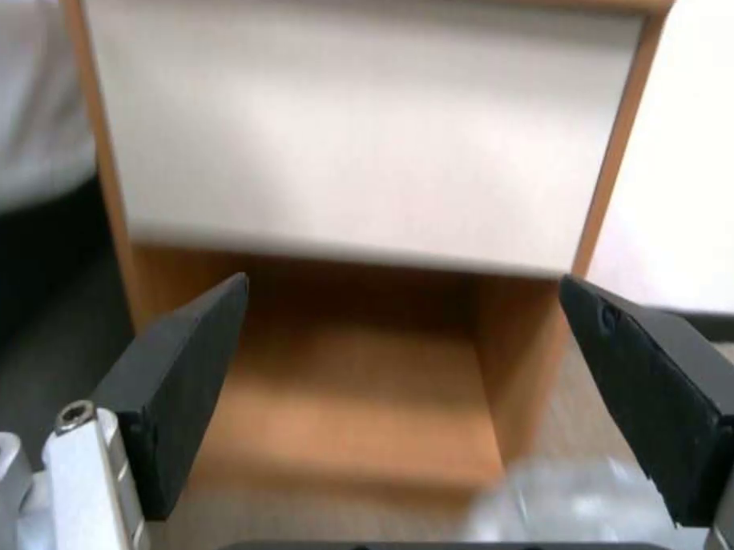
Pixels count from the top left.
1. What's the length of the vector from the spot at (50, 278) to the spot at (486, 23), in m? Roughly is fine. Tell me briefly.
Close to 0.42 metres.
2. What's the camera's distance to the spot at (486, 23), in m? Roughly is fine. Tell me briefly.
Looks like 0.24 metres.
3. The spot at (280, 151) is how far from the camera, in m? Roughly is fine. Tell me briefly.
Close to 0.28 metres.
